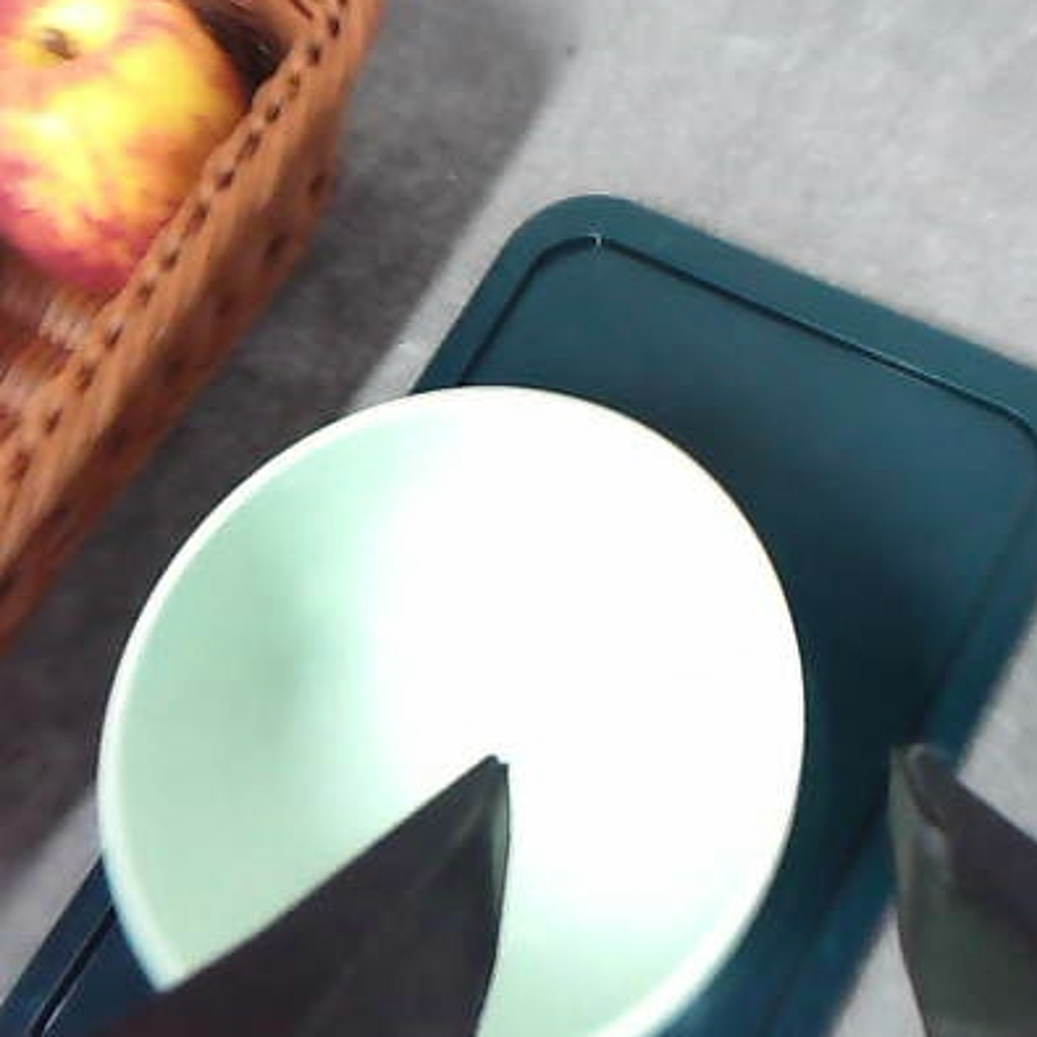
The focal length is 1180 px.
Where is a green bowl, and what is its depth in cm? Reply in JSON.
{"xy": [465, 576], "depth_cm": 26.1}
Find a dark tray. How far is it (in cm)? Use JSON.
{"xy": [909, 471], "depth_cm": 28.2}
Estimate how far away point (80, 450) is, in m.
0.26
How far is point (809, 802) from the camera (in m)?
0.26
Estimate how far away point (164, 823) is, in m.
0.23
